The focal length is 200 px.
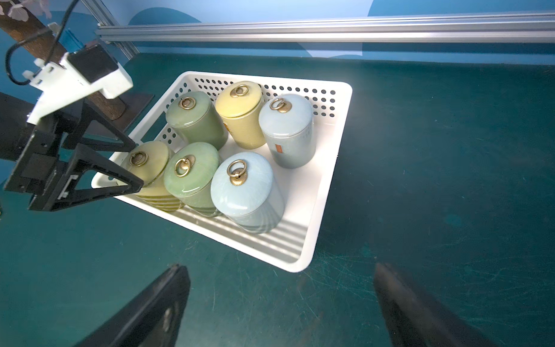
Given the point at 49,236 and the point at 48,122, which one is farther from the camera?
the point at 49,236

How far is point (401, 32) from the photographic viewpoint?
14.48 inches

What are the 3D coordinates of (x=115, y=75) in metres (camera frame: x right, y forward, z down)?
(-0.167, 0.204, -0.093)

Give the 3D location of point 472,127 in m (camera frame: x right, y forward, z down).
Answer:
(0.317, 0.326, -0.069)

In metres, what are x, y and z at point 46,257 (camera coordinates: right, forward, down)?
(-0.399, 0.353, 0.135)

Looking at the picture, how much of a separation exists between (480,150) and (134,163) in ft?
1.692

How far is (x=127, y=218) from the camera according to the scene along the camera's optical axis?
364mm

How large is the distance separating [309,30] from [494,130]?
37.2 cm

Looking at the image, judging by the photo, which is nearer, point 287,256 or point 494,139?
point 287,256

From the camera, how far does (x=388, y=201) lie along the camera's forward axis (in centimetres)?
29.4

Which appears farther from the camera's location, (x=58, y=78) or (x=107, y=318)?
(x=107, y=318)

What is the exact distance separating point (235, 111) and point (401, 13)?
0.346 metres

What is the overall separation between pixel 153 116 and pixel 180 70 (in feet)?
1.002

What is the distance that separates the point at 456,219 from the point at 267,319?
0.272 m

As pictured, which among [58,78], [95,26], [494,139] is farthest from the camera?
[95,26]

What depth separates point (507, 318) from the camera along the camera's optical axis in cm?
21.6

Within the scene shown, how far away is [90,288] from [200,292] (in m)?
0.181

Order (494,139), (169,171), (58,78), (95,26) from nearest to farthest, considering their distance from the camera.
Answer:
(58,78) < (169,171) < (494,139) < (95,26)

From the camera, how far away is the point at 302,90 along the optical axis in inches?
12.93

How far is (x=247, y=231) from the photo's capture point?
309 millimetres

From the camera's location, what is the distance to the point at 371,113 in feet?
1.239

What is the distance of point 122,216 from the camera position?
0.367 metres

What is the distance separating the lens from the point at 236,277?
284mm
